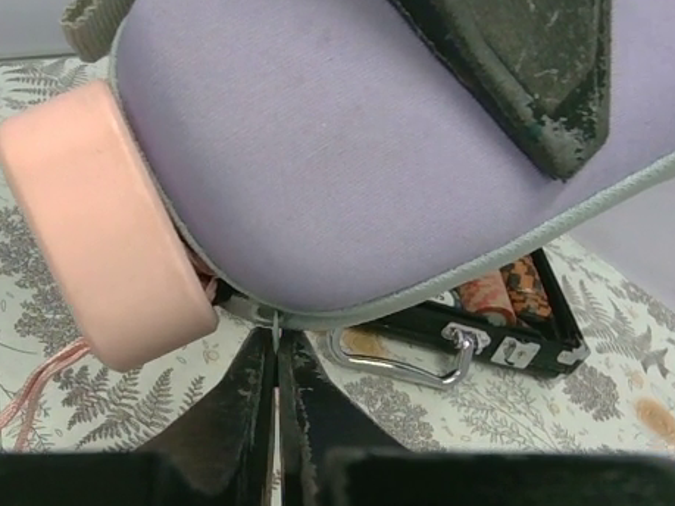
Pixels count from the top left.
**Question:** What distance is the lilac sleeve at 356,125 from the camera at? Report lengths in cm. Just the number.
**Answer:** 10.9

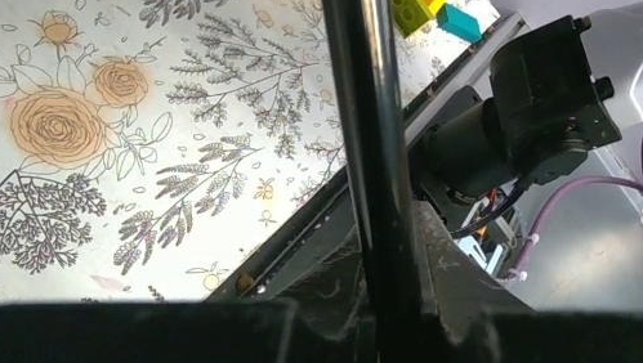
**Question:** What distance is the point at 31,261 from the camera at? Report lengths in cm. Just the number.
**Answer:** 25.4

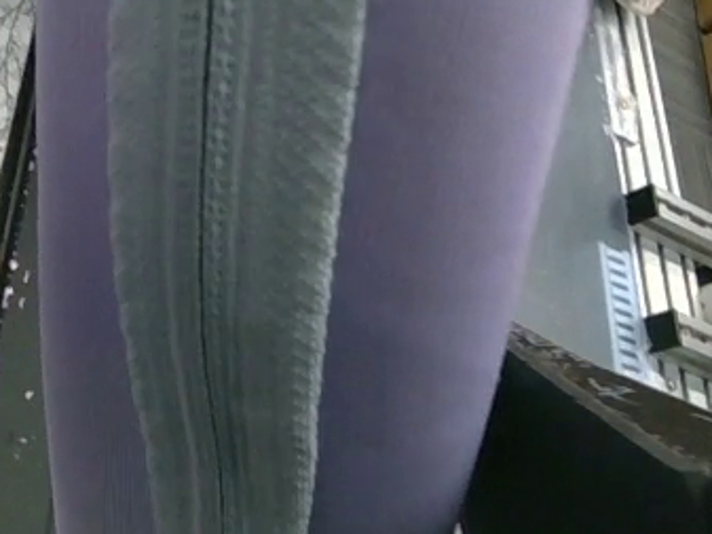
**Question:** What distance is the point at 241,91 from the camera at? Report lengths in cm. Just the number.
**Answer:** 6.5

